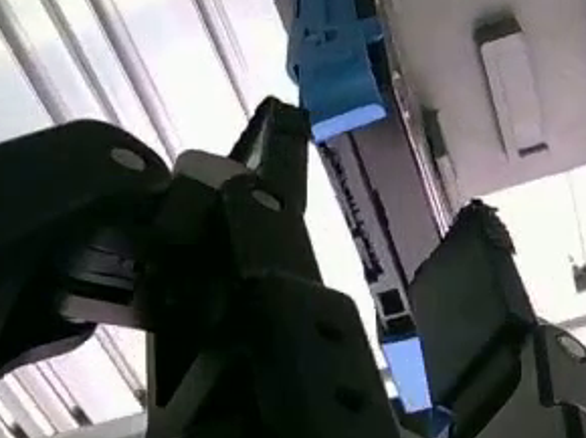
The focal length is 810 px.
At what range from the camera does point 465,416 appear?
0.403 feet

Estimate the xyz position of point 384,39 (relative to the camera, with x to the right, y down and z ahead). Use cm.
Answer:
(2.3, -4.4, 19.6)

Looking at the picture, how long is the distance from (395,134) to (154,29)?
0.598 ft

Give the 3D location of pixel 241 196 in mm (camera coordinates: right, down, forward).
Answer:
(-7, -3, 110)

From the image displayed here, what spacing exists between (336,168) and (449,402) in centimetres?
7.2

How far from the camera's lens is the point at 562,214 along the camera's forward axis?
1.238 feet

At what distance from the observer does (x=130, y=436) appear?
456 mm

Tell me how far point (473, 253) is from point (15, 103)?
10.48 inches

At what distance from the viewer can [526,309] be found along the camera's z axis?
12.6 cm

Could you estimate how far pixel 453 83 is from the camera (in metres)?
0.332

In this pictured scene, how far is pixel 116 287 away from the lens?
0.109 metres

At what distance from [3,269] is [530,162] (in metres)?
0.297

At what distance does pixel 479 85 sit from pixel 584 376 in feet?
0.764

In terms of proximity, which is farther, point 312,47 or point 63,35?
point 63,35

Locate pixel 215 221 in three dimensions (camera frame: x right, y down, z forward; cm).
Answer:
(-1.0, 0.0, 10.9)

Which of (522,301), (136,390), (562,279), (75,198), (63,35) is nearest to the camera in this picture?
(75,198)

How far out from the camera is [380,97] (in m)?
0.172

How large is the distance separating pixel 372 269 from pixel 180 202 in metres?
0.100

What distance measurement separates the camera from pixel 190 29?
0.333 metres

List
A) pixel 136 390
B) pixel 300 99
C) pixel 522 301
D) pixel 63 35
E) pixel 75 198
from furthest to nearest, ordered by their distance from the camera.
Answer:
pixel 136 390 > pixel 63 35 > pixel 300 99 > pixel 522 301 > pixel 75 198

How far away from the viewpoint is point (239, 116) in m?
0.353

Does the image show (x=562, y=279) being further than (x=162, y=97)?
Yes

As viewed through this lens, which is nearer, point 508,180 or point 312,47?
point 312,47
